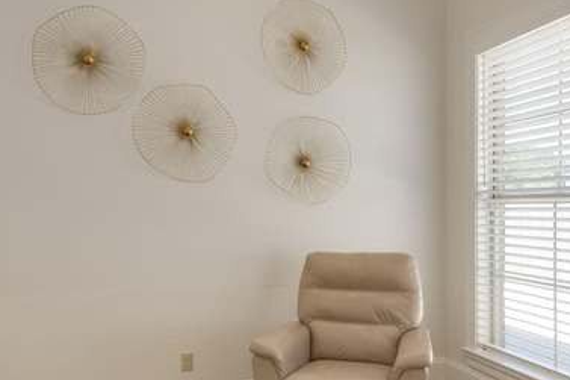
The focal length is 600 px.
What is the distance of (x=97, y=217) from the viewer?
333 cm

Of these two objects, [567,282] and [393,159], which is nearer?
[567,282]

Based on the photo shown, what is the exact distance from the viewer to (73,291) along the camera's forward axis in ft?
10.8

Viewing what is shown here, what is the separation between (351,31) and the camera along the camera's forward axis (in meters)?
3.79

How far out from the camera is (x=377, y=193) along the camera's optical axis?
3.83 meters

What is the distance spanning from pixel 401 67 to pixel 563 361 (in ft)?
6.70

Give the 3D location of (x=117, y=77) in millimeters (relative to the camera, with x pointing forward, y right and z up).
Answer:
(3366, -910, 611)

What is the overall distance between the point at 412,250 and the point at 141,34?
6.96 feet

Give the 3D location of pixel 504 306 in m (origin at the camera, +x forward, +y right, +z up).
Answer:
(3.47, 1.31, -0.70)

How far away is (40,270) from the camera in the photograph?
324cm

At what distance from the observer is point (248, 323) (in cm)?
355

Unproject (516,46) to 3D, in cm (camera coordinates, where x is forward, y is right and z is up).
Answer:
(335, 133, 83)

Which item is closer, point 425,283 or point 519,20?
point 519,20

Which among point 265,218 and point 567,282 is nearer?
point 567,282

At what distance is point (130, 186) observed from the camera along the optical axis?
338cm

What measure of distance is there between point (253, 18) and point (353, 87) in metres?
0.74

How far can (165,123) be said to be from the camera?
3.43 meters

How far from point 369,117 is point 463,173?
707mm

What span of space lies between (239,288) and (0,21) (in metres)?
1.89

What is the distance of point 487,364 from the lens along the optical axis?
3477 millimetres

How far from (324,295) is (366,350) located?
14.6 inches
